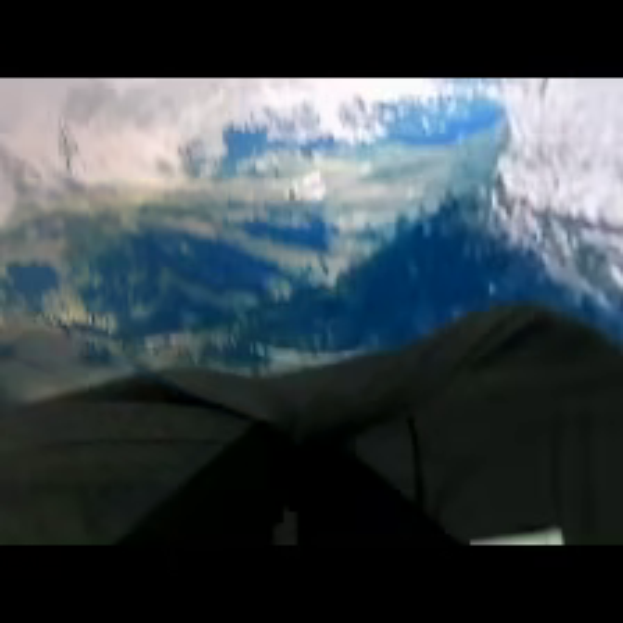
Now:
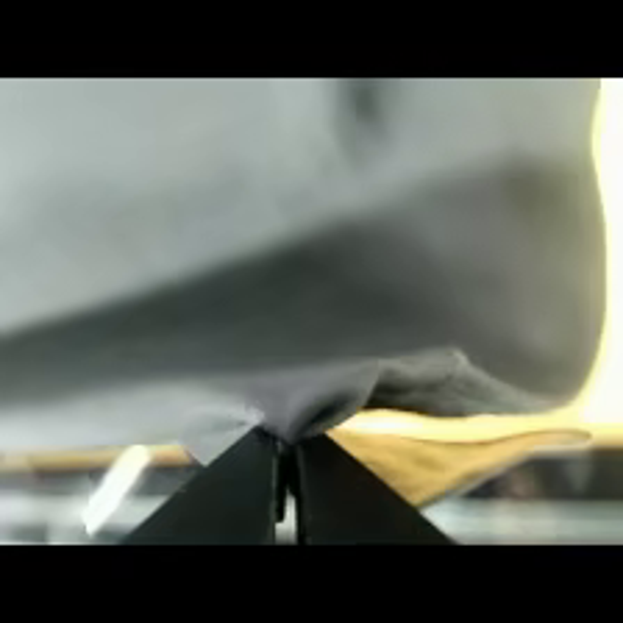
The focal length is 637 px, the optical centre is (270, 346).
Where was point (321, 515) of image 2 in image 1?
on the gripper
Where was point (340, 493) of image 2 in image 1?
on the gripper
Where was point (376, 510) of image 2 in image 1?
on the gripper
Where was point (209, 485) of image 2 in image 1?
on the gripper
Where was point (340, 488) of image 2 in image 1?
on the gripper
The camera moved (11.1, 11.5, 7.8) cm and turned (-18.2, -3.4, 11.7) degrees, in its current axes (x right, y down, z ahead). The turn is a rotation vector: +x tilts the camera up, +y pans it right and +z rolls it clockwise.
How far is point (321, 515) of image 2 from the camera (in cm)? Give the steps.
Match in image 1: it moves with the camera, so can't triangulate
Estimated depth: about 11.0 cm
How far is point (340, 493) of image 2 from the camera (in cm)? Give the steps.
Match in image 1: it moves with the camera, so can't triangulate
Estimated depth: about 11.6 cm
